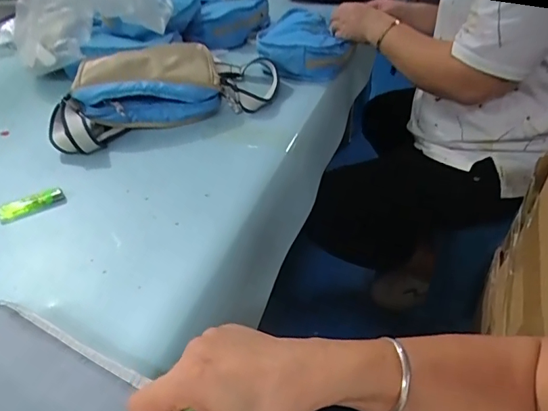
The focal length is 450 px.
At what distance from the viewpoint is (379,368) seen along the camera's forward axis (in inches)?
11.76

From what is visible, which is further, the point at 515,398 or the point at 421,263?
the point at 421,263

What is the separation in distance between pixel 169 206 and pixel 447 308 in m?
0.824

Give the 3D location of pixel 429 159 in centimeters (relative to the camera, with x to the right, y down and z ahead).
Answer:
(29.2, -8.7, 84.3)

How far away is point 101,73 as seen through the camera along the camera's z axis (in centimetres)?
68.3

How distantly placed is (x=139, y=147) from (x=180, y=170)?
84 mm

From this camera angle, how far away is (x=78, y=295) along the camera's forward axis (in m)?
0.457

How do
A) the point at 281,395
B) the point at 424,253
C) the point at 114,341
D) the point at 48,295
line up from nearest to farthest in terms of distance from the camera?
1. the point at 281,395
2. the point at 114,341
3. the point at 48,295
4. the point at 424,253

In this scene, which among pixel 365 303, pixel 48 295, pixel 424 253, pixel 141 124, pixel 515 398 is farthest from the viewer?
pixel 365 303

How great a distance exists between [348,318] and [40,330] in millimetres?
924

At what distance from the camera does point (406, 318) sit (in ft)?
3.871

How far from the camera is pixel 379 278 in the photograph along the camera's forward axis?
1100 millimetres

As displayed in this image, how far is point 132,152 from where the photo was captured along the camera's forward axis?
25.18 inches

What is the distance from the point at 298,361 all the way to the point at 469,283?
2.885 feet

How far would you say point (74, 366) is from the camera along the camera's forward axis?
0.355 m

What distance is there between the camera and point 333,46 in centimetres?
74.4

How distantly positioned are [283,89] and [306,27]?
4.73 inches

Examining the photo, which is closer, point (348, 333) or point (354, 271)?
point (354, 271)

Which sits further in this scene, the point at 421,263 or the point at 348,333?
the point at 348,333

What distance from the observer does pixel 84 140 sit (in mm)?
623

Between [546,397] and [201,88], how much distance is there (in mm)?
557

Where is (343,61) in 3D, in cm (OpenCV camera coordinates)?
(11.9, -24.7, 77.3)

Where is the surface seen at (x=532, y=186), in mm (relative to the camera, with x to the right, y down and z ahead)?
(394, -28, 687)
